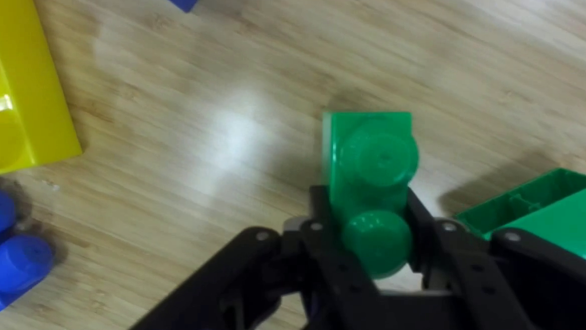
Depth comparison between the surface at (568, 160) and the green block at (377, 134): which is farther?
It would be the surface at (568, 160).

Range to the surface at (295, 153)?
Looks like 7.9 inches.

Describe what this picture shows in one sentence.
A black robotic gripper is around a green toy brick over a light wood-grain surface, with other green, yellow and blue pieces around the edges.

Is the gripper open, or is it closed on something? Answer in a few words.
Closed around a green brick

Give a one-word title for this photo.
Blocks

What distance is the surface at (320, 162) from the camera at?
7.9 inches from the camera.

